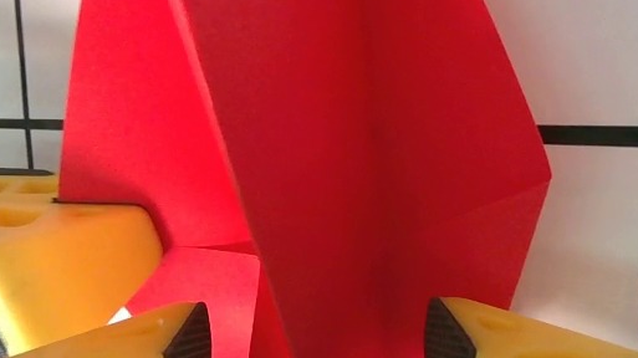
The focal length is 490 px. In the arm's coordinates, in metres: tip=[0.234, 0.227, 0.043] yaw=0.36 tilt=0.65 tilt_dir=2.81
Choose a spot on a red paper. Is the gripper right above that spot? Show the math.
Red paper: at (369, 123)
Spot straight below the gripper: (374, 282)
Gap right in the image ≈ 0.001 m
Gap up in the image ≈ 0.038 m
Image right, in the arm's axes = (cos(yaw), sin(yaw)) = (cos(0.36), sin(0.36)) = (0.936, 0.352)
Image up, in the arm's axes = (-sin(yaw), cos(yaw)) = (-0.352, 0.936)
Move = gap right × image right + gap up × image up = 0.001 × (0.936, 0.352) + 0.038 × (-0.352, 0.936) = (-0.012, 0.036) m
New position = tip + move = (0.234, 0.227) + (-0.012, 0.036) = (0.222, 0.263) m
Length of the move = √((-0.012)² + 0.036²) = 0.038 m
Lined up (within 0.02 m)? 0.038 ≥ 0.02, so no
